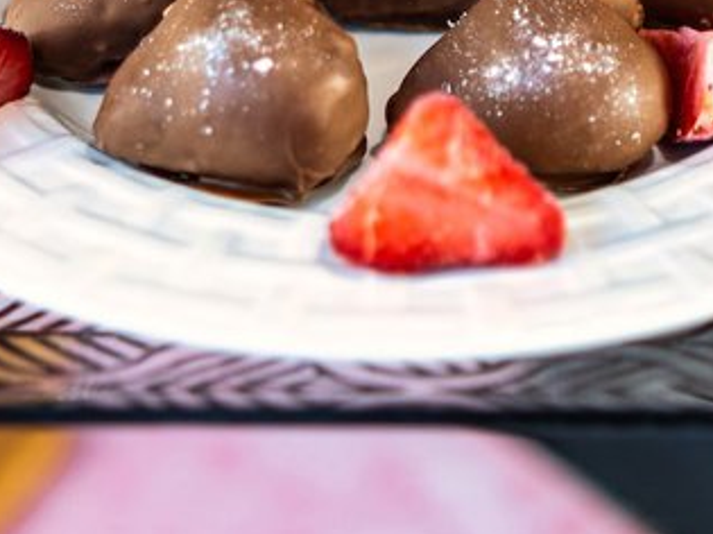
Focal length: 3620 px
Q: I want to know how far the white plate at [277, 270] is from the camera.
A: 70.0 cm
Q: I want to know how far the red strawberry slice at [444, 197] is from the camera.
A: 70.1 cm
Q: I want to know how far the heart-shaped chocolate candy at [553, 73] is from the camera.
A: 74.2 cm
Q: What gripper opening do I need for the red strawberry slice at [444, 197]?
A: 4.1 cm
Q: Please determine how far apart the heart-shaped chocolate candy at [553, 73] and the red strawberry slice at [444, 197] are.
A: 5.1 cm
